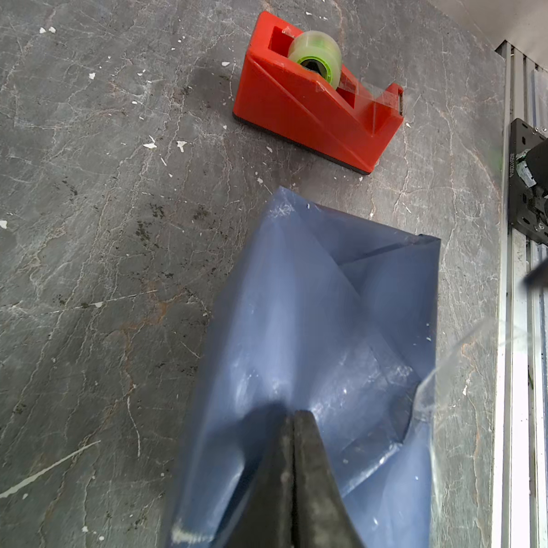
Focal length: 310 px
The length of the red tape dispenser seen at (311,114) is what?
14.3 centimeters, roughly.
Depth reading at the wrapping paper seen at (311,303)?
It's about 10.2 centimeters away.
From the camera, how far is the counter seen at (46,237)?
Close to 20.3 centimeters.
